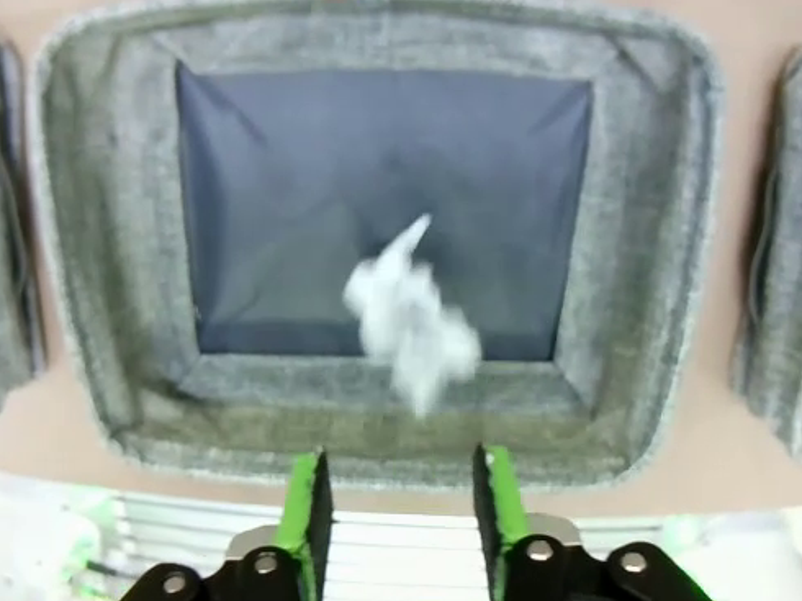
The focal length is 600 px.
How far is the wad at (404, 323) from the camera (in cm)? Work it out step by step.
Actual size ≈ 5.3 cm
Edges: (361, 341), (450, 305)
Apparent size = sqrt((450 - 361)^2 + (341 - 305)^2) = 96 px
Distance = focal length * actual size / apparent size = 600 * 5.3 / 96 = 33.1 cm
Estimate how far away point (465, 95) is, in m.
0.273
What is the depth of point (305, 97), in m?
0.275
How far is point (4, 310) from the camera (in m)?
0.292
